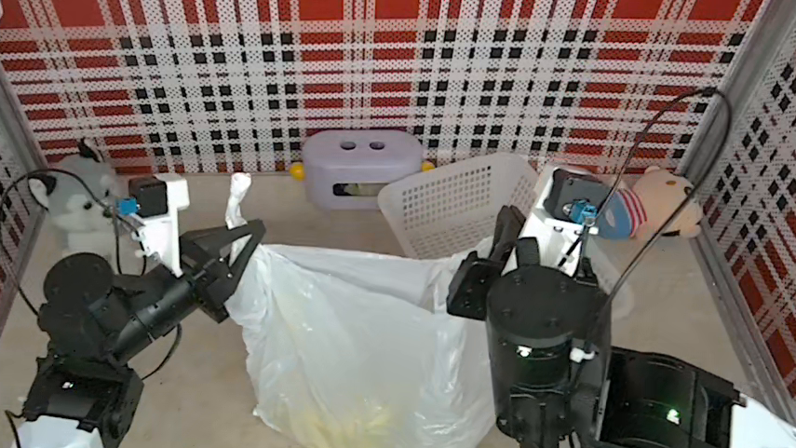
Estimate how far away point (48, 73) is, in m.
1.099
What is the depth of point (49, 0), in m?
0.997
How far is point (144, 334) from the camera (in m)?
0.630
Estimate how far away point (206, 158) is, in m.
1.263
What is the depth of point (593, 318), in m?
0.384
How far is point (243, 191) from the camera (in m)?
0.644
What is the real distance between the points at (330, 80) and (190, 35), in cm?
23.6
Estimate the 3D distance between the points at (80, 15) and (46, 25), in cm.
5.9
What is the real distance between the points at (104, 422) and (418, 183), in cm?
67.2
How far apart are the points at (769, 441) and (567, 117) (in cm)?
87.1
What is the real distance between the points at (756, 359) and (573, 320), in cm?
84.7
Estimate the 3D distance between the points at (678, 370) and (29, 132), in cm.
108.8
